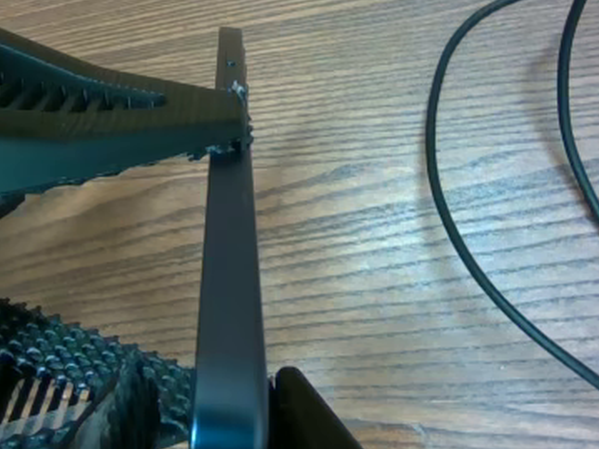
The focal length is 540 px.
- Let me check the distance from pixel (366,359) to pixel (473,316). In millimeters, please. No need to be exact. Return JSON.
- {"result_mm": 55}
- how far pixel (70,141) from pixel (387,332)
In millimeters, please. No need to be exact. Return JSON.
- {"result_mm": 221}
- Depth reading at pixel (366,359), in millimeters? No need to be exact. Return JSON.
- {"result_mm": 278}
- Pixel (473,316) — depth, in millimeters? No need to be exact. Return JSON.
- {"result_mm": 274}
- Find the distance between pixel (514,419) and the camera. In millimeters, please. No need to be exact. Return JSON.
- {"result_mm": 263}
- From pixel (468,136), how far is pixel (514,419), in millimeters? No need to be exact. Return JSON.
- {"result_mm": 136}
